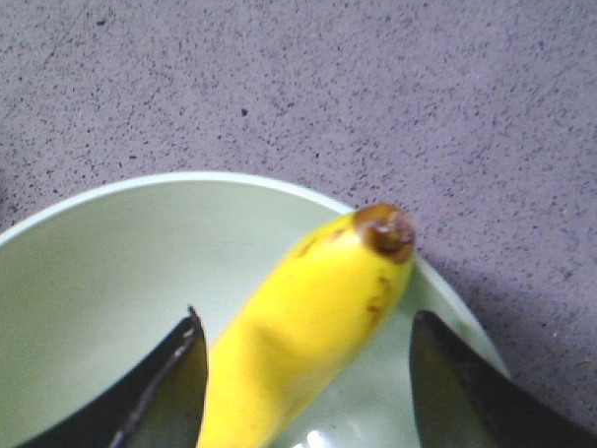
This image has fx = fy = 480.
Query: Of point <311, 310> and point <138, 433>, which lies nearer to the camera?
Result: point <138, 433>
Query: Please report the distance between the lens and point <393, 302>. (Unit: centimeters) A rough figure will do. Digits only.
Result: 14
Query: How far from the camera would you say point <297, 71> is (centimeters)? A rough figure will do. Digits only.
Result: 31
Query: Give the 3D distance separating point <297, 71> and point <393, 302>. (Unit: centimeters) A rough figure will do. Digits only.
Result: 21
Query: Give the depth of point <264, 32> relative to the camera. (Unit: centimeters) A rough figure will do. Digits only.
Result: 32
Query: If you stretched a string from point <311, 310> straight to point <208, 46>, how long would it be (centimeters)? A rough figure will do. Digits only.
Result: 24
Query: Guess how far point <208, 46> is from the lens. (Unit: centimeters) A rough figure will do. Digits only.
Result: 32
Query: What's the camera's distance to point <448, 33> (centimeters)? A rough figure will do. Digits only.
Result: 31
